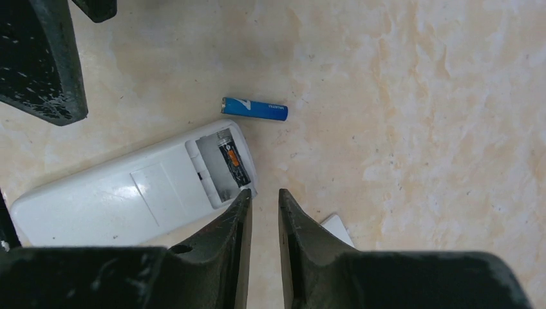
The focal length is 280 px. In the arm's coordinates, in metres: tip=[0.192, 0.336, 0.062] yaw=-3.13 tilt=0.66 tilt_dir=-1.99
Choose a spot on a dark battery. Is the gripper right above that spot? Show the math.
Dark battery: at (226, 144)
Going straight down, the gripper lands at: (250, 174)
Offset right in the image ≈ -0.014 m
Offset up in the image ≈ 0.020 m
Image right, in the arm's axes = (cos(yaw), sin(yaw)) = (cos(-3.13), sin(-3.13)) = (-1.000, -0.012)
Image up, in the arm's axes = (-sin(yaw), cos(yaw)) = (0.012, -1.000)
Move = offset right × image right + offset up × image up = -0.014 × (-1.000, -0.012) + 0.020 × (0.012, -1.000) = (0.014, -0.020) m
Target = tip + move = (0.192, 0.336) + (0.014, -0.020) = (0.206, 0.316) m
Length of the move = √(0.014² + (-0.020)²) = 0.024 m
Lined up (within 0.02 m)? 0.024 ≥ 0.02, so no
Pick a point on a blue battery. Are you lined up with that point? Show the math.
Blue battery: at (235, 106)
Going straight down, the gripper lands at: (250, 174)
Offset right in the image ≈ -0.007 m
Offset up in the image ≈ 0.043 m
Image right, in the arm's axes = (cos(yaw), sin(yaw)) = (cos(-3.13), sin(-3.13)) = (-1.000, -0.012)
Image up, in the arm's axes = (-sin(yaw), cos(yaw)) = (0.012, -1.000)
Move = offset right × image right + offset up × image up = -0.007 × (-1.000, -0.012) + 0.043 × (0.012, -1.000) = (0.008, -0.043) m
Target = tip + move = (0.192, 0.336) + (0.008, -0.043) = (0.200, 0.293) m
Length of the move = √(0.008² + (-0.043)²) = 0.044 m
Lined up (within 0.02 m)? 0.044 ≥ 0.02, so no
